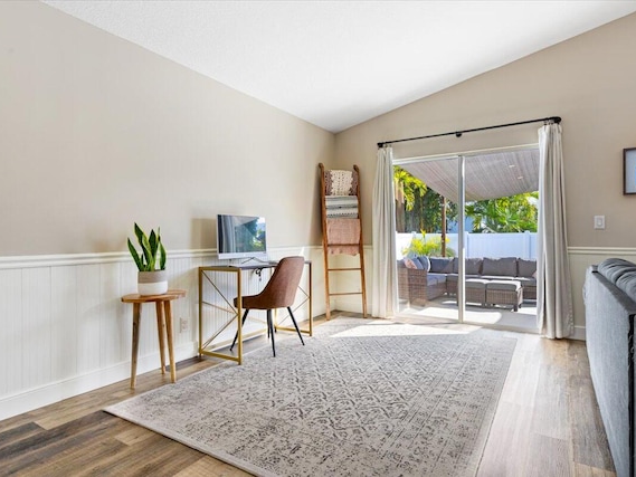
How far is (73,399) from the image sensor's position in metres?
2.51

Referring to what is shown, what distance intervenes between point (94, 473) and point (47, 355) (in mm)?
1029

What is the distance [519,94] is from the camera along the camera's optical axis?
4.06 meters

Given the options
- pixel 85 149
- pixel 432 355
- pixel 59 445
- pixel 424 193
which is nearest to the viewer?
pixel 59 445

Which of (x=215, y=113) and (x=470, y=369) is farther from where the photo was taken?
(x=215, y=113)

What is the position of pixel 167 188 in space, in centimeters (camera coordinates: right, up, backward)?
(-119, 40, -316)

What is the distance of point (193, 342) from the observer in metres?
3.39

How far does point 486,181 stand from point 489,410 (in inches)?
108

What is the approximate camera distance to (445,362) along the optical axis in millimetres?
3094

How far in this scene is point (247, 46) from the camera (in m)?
3.13

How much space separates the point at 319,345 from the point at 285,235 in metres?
1.37

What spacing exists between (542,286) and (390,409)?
8.12 ft

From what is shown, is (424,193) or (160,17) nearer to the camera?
(160,17)

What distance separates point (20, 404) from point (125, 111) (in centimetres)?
198

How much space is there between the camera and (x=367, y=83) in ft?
13.3

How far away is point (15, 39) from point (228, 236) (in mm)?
1852

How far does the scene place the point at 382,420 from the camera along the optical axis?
215cm

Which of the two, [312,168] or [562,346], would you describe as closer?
[562,346]

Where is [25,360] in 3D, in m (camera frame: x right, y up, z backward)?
(-1.69, -0.71, -2.34)

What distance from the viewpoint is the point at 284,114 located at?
4.46m

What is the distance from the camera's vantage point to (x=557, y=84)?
12.7ft

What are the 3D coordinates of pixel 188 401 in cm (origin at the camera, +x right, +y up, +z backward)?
(-78, -99, -243)

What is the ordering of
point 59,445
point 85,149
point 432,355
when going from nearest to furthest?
point 59,445 → point 85,149 → point 432,355
